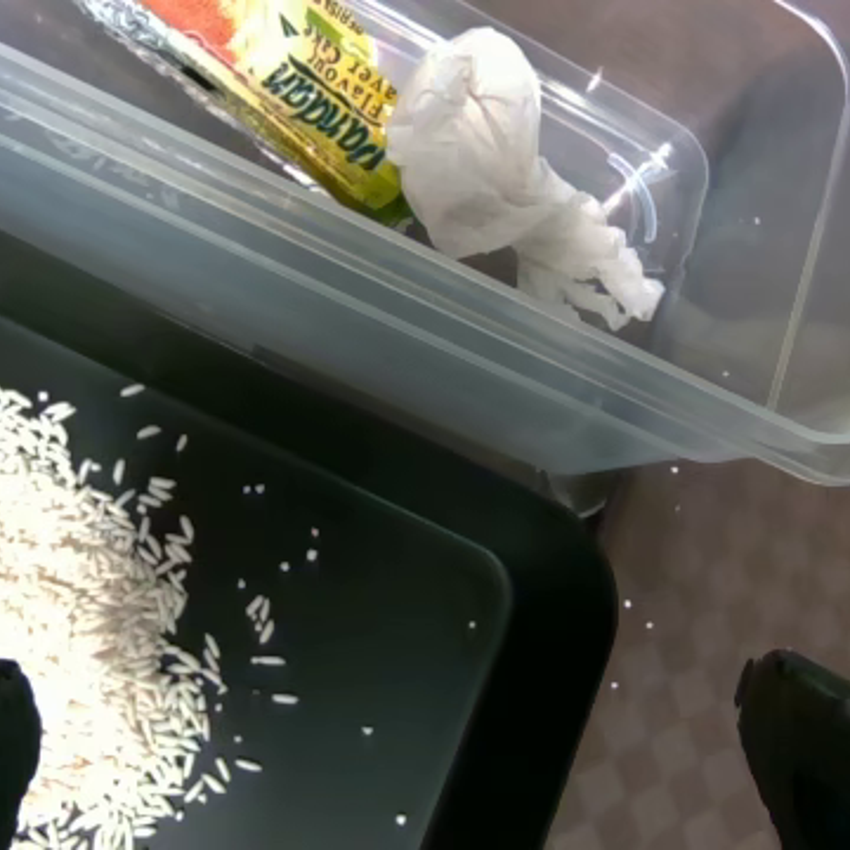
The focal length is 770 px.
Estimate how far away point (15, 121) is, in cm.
12.6
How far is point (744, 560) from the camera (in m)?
0.237
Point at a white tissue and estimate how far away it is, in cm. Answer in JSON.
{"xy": [489, 199], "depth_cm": 18.8}
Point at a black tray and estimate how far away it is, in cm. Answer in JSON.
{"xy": [454, 553], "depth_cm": 21.5}
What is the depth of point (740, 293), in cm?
20.1
